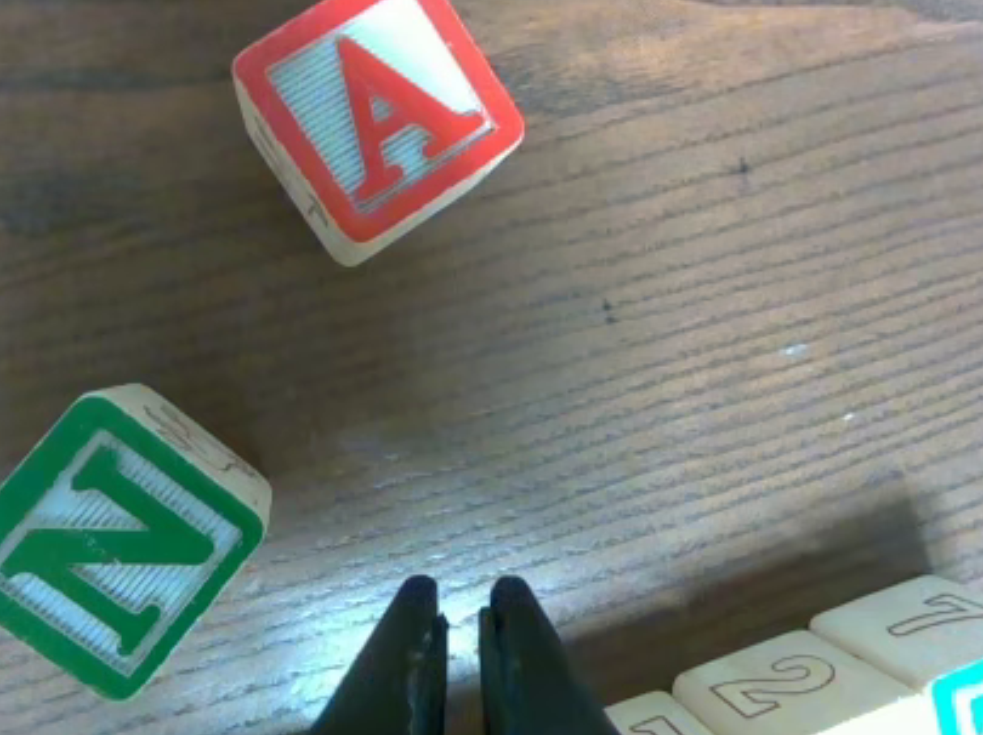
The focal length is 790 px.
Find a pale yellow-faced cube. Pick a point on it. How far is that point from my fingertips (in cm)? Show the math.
Where the fingertips would meet: pixel (449, 624), depth: about 9.5 cm
Pale yellow-faced cube: pixel (809, 711), depth: about 12.2 cm
Ahead = object depth - fingertip depth = 12.2 - 9.5 = 2.7 cm
Right of the fingertips: about 5.6 cm
Down from the fingertips: about 2.4 cm
Distance = sqrt(ahead^2 + right^2 + down^2) = sqrt(2.7^2 + 5.6^2 + 2.4^2) = 6.7 cm
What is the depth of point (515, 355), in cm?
13.8
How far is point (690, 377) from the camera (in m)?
0.145
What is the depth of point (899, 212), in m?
0.155
